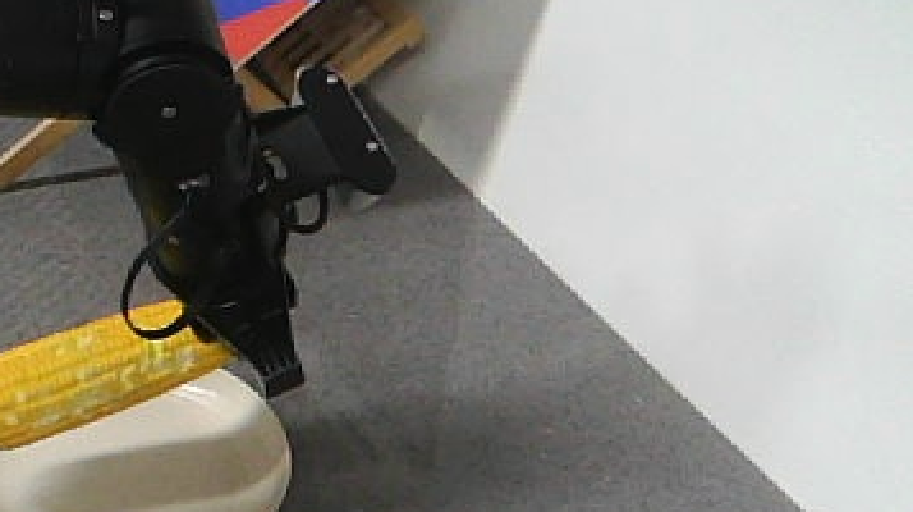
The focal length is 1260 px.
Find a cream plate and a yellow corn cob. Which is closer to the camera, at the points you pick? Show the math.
Cream plate: at (149, 495), depth ≈ 71.6 cm
Yellow corn cob: at (93, 369), depth ≈ 62.7 cm
Comparison: 62.7 < 71.6
Closer: yellow corn cob
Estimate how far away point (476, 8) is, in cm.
100.2
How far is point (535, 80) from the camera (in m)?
0.963
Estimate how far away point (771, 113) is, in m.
0.772
